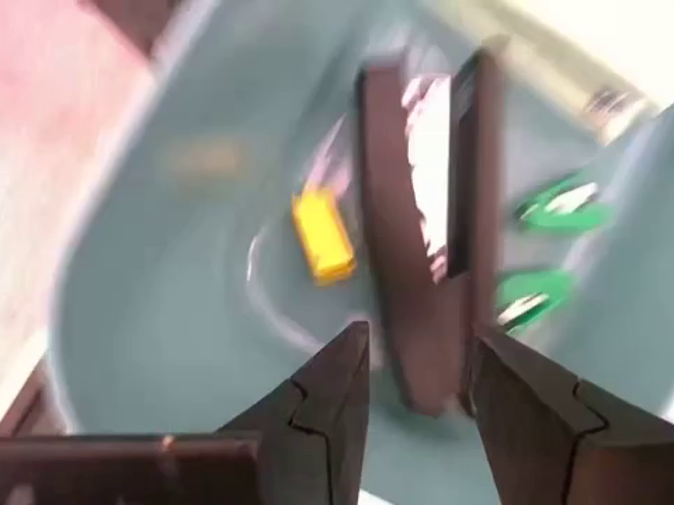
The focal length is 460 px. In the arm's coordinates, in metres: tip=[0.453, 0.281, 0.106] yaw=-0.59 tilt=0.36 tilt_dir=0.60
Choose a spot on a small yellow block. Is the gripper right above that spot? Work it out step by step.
Small yellow block: pixel (323, 239)
Spot straight below the gripper: (371, 301)
Error right in the picture ~ -0.019 m
Error up in the picture ~ 0.025 m
Picture right, in the arm's axes = (cos(yaw), sin(yaw)) = (cos(-0.59), sin(-0.59)) = (0.831, -0.556)
Picture up, in the arm's axes = (-sin(yaw), cos(yaw)) = (0.556, 0.831)
Move = error right * picture right + error up * picture up = -0.019 * (0.831, -0.556) + 0.025 * (0.556, 0.831) = (-0.002, 0.031) m
New position = tip + move = (0.453, 0.281) + (-0.002, 0.031) = (0.451, 0.312) m
Distance to move = sqrt((-0.002)**2 + 0.031**2) = 0.031 m
Lined up (within 0.02 m)? 0.031 >= 0.02, so no
